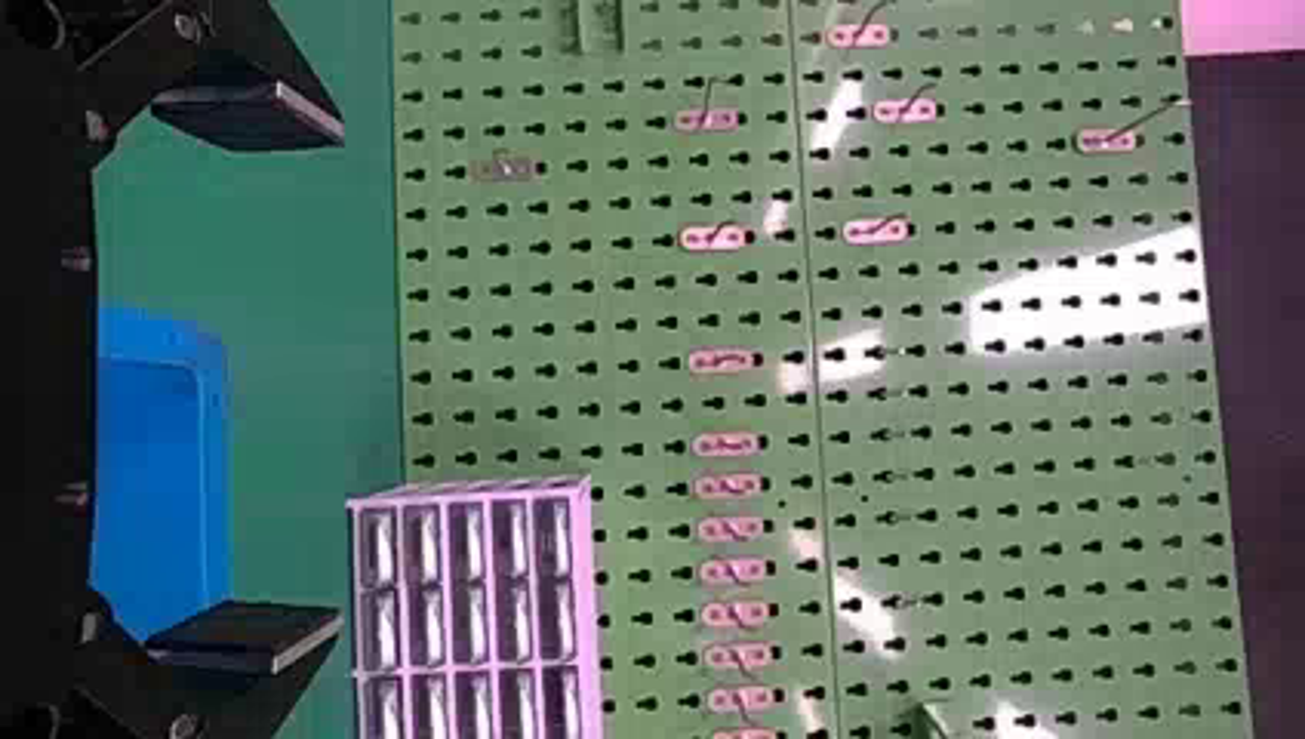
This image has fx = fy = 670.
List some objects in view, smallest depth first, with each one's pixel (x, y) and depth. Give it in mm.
blue plastic bin: [161, 549]; 278 mm
pink storage rack: [475, 601]; 627 mm
pink pegboard hook: [724, 700]; 778 mm
pink pegboard hook: [724, 657]; 781 mm
pink pegboard hook: [734, 614]; 786 mm
pink pegboard hook: [721, 571]; 787 mm
pink pegboard hook: [718, 531]; 790 mm
pink pegboard hook: [737, 484]; 793 mm
pink pegboard hook: [715, 444]; 796 mm
pink pegboard hook: [706, 361]; 801 mm
green perforated pegboard: [872, 340]; 805 mm
pink pegboard hook: [718, 235]; 807 mm
pink pegboard hook: [706, 118]; 809 mm
pink pegboard hook: [891, 229]; 813 mm
pink pegboard hook: [1088, 140]; 822 mm
pink pegboard hook: [915, 109]; 824 mm
pink pegboard hook: [841, 35]; 829 mm

